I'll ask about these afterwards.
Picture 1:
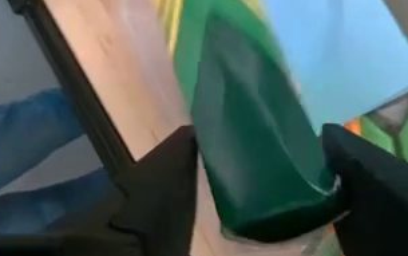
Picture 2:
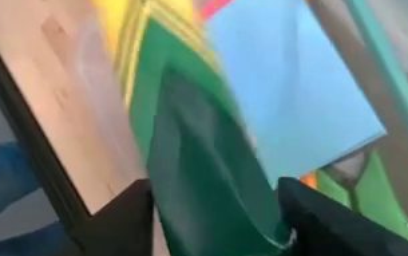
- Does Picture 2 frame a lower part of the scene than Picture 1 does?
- No
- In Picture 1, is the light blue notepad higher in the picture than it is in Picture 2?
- Yes
